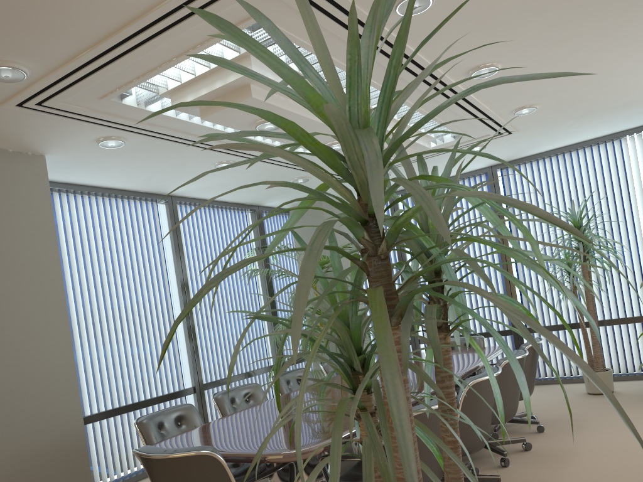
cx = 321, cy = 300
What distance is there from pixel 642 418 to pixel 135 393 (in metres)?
5.00

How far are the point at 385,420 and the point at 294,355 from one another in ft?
1.02

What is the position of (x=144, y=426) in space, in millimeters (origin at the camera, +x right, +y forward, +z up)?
(-1291, 4043, -925)

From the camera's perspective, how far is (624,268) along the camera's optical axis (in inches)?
271

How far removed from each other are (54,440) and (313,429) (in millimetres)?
2267

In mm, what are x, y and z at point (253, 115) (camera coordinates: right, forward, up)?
(-470, 3855, 1282)

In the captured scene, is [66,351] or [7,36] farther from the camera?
[66,351]

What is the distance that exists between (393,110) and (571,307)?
7128mm

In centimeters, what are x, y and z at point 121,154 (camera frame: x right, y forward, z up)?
(-173, 479, 126)

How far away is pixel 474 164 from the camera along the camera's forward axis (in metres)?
7.34

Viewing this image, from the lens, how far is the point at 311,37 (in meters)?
0.90

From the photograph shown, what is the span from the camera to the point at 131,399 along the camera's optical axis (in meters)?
5.86

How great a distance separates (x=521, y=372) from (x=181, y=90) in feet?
10.9

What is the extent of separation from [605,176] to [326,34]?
5.13 meters

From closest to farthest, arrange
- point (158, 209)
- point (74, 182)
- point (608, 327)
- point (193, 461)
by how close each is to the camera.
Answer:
point (193, 461) < point (74, 182) < point (158, 209) < point (608, 327)

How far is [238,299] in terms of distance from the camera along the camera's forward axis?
295 inches

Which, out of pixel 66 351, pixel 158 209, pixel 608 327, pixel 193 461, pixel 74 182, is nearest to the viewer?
pixel 193 461

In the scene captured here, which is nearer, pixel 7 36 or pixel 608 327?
pixel 7 36

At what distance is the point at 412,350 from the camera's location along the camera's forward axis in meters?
8.41

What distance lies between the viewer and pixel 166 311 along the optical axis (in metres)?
6.39

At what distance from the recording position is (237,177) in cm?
618

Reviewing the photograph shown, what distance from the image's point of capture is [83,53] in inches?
120

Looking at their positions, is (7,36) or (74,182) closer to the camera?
(7,36)
